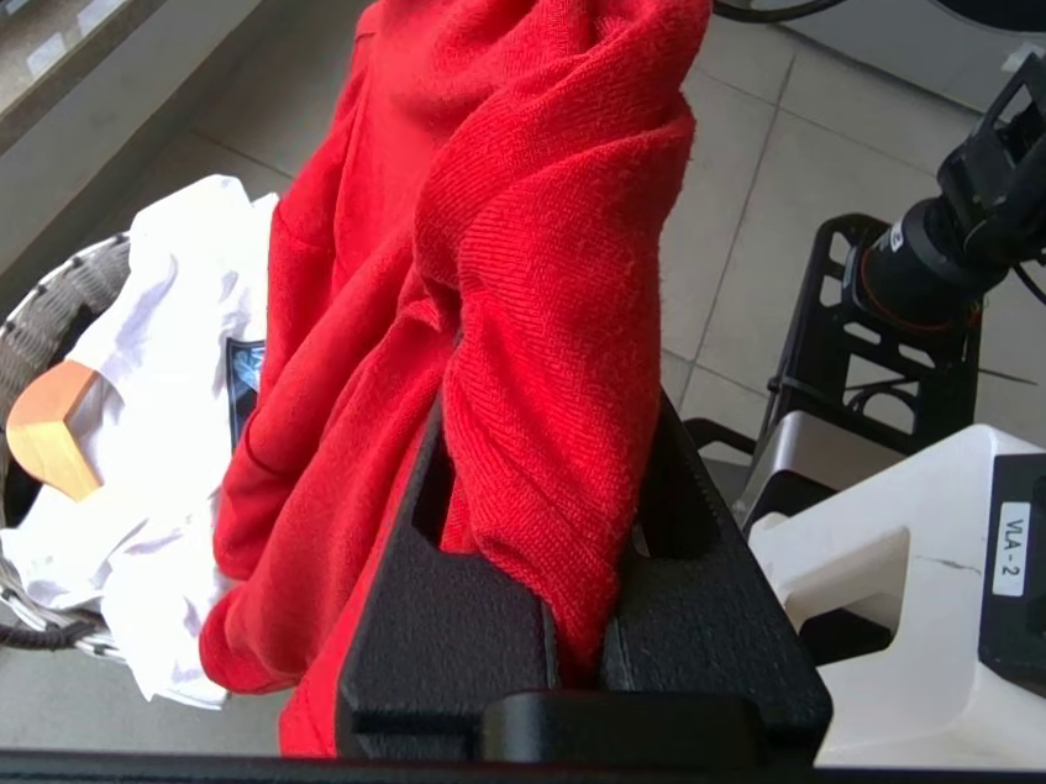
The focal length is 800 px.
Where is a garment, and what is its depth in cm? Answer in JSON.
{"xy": [109, 553], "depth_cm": 59.4}
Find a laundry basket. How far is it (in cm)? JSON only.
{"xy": [77, 288], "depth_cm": 71.6}
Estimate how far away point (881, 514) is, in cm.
40.6
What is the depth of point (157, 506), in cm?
61.4
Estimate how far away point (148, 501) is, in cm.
61.5
